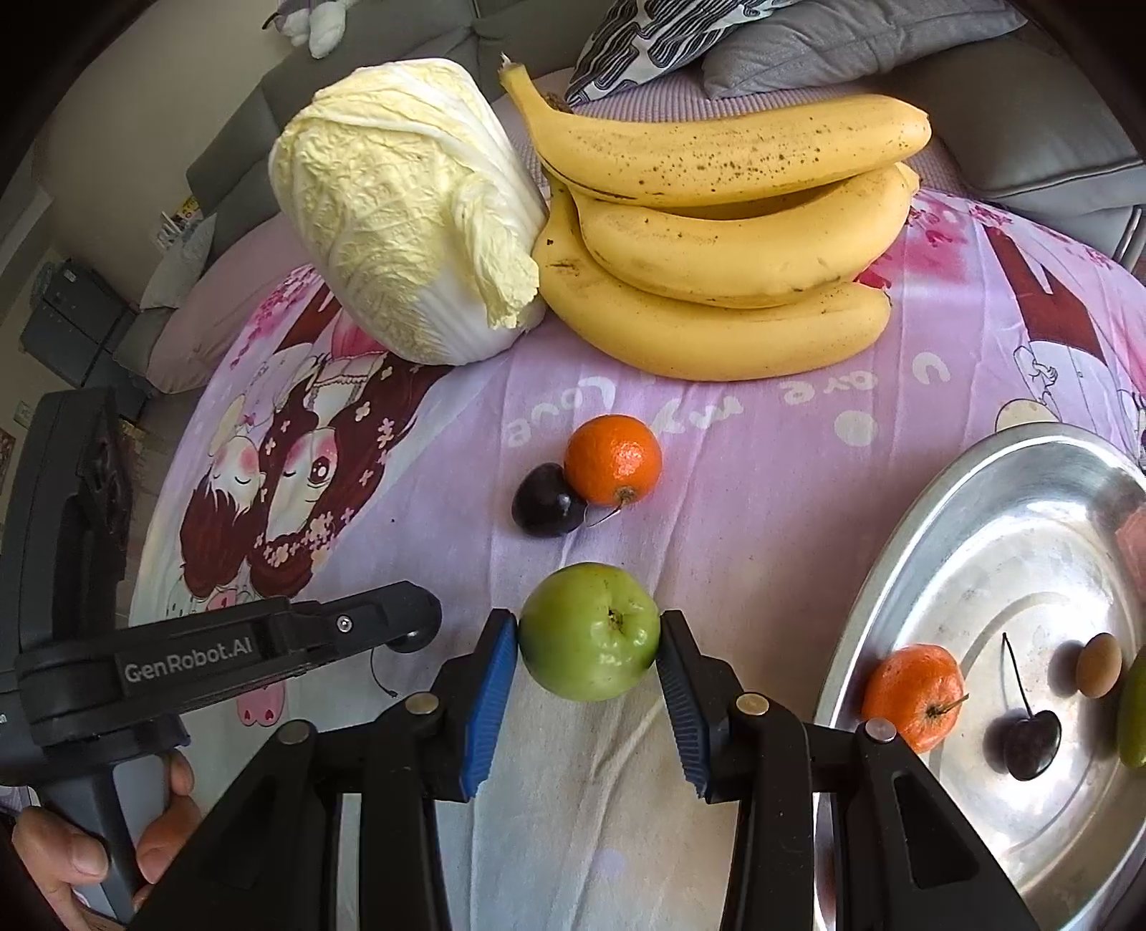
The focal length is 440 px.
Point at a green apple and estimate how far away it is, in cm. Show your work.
Position in the image: (591, 625)
Edge pixels: (518, 632), (659, 632)
Size in the image = 659 − 518 = 141 px
Actual size ≈ 3.7 cm
Distance from the camera = focal length × actual size ÷ size in the image = 440 × 3.7 ÷ 141 = 11.5 cm
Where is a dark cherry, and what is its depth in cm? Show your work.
Position in the image: (546, 505)
Edge pixels: (525, 476), (565, 533)
Size in the image = √((565 − 525)² + (533 − 476)²) = 70 px
Actual size ≈ 2.8 cm
Distance from the camera = focal length × actual size ÷ size in the image = 440 × 2.8 ÷ 70 = 17.6 cm
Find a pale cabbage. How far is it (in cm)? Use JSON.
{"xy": [400, 179], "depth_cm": 11.0}
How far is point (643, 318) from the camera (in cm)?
17.3
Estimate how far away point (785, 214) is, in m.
0.134
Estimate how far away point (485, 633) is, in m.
0.108
